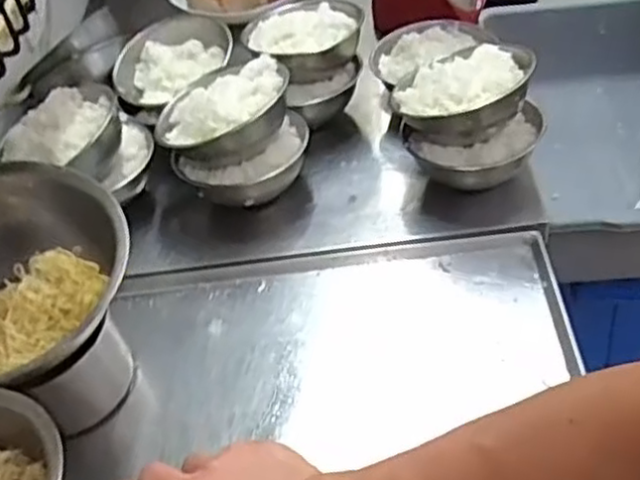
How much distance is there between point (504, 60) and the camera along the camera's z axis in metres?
0.87

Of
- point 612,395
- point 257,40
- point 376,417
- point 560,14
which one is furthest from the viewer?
point 560,14

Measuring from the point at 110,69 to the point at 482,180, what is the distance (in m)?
0.56

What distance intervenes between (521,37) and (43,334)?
3.580ft

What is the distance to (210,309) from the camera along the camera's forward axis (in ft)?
2.83

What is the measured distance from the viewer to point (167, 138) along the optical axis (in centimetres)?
92.6

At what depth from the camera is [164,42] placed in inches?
42.49

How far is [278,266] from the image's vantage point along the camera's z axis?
34.88 inches

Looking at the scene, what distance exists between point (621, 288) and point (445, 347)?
50.1 centimetres

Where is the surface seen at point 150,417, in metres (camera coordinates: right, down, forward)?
(-0.178, 0.187, 0.767)

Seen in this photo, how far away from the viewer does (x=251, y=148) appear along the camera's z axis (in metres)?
0.89

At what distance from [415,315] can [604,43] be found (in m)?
0.85

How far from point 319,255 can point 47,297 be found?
0.31m

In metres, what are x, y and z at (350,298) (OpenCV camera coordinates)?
(0.036, 0.067, 0.837)

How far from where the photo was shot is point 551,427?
40.6 centimetres

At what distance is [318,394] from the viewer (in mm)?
764

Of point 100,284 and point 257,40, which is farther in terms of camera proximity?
point 257,40

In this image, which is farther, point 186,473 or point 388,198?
point 388,198

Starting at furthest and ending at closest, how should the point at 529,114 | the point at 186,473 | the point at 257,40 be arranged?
the point at 257,40
the point at 529,114
the point at 186,473

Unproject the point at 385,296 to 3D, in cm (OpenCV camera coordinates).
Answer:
(7.5, 6.5, 83.0)

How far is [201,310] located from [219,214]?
17.9 cm

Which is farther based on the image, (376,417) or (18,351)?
(376,417)

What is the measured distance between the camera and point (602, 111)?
4.427 ft
